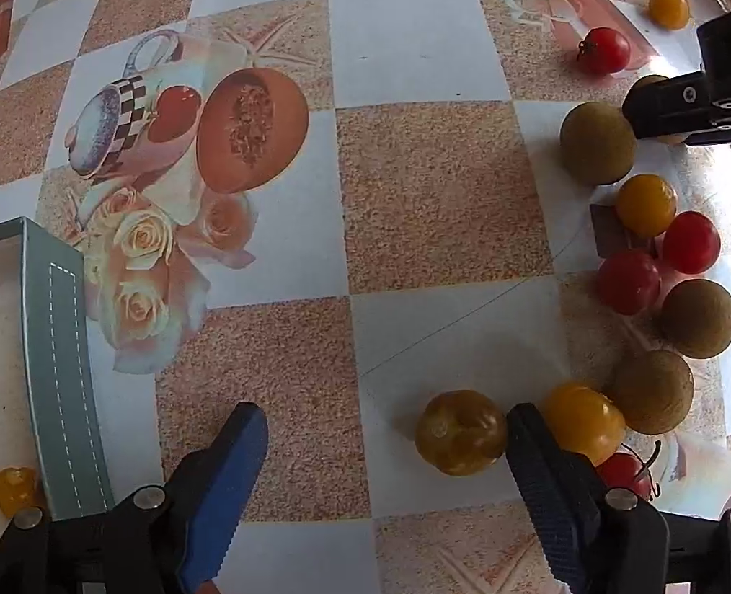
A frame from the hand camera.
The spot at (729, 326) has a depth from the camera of 10.2 cm.
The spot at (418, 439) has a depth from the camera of 11.2 cm.
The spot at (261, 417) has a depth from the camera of 11.8 cm.
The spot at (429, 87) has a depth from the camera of 14.5 cm.
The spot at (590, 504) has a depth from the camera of 6.9 cm.
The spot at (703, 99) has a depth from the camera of 8.9 cm.
